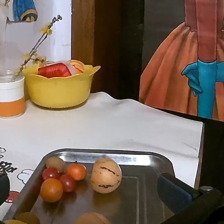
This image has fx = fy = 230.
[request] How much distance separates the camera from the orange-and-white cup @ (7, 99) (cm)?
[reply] approx. 51.4 cm
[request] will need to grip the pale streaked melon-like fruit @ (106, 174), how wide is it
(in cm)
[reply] approx. 3.9 cm
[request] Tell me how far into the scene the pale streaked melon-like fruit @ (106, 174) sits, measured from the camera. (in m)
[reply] approx. 0.279 m
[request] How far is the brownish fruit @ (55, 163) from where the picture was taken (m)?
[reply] approx. 0.335 m
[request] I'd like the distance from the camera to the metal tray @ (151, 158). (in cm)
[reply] approx. 34.9 cm
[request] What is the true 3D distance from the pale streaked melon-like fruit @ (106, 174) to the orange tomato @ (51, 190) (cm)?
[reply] approx. 7.1 cm
